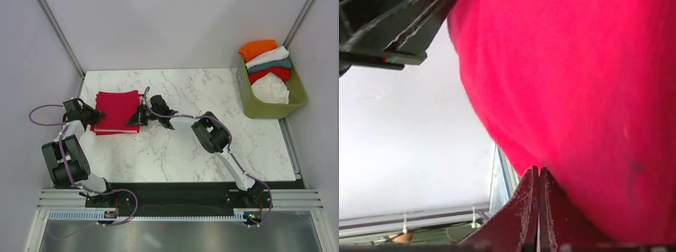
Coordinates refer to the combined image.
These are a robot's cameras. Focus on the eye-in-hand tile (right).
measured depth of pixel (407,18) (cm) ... 20
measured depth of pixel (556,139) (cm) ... 13
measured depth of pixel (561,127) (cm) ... 12
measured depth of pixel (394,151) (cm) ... 65
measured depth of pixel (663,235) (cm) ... 9
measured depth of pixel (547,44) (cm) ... 12
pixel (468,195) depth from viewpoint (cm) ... 79
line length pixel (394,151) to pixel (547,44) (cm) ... 57
